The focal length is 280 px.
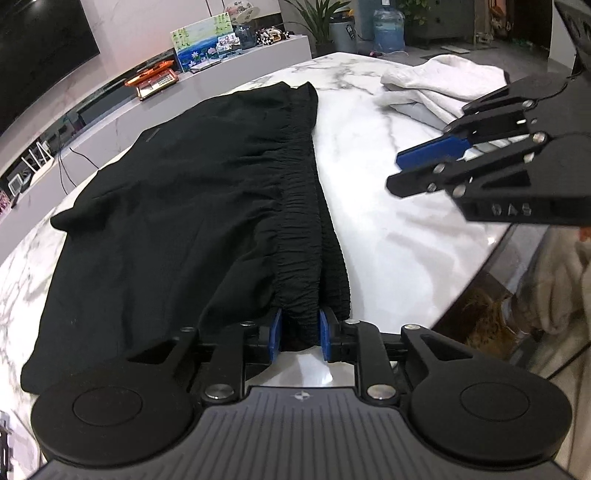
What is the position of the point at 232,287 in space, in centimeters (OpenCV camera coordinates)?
(-4.2, 2.5, 16.9)

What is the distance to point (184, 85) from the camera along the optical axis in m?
1.172

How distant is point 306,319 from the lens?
15.7 cm

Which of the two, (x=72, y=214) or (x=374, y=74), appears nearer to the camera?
(x=72, y=214)

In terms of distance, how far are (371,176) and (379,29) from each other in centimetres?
222.3

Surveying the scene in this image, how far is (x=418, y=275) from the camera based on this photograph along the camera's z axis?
0.622 ft

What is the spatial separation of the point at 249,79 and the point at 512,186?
5.266ft

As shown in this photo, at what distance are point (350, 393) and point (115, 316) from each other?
22.7 cm

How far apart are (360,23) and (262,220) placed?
2.358m

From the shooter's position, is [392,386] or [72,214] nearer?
[392,386]

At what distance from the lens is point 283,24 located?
1423 mm

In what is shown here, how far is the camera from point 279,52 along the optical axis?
4.366 feet

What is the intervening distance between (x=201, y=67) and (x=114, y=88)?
0.548m

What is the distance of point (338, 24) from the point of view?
1391mm

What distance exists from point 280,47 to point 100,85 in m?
1.076

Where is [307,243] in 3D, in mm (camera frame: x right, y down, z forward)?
(4, -3, 186)

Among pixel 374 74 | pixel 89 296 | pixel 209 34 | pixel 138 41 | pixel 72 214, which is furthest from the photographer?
pixel 209 34

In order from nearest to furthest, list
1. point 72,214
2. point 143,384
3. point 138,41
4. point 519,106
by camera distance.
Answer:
point 143,384, point 519,106, point 72,214, point 138,41

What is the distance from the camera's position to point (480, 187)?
11.5 centimetres

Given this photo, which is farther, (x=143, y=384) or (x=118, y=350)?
(x=118, y=350)

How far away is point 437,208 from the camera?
0.223 m

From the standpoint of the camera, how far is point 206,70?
3.889 ft

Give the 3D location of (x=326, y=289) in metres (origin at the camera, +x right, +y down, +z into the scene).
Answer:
(0.016, 0.026, 0.170)
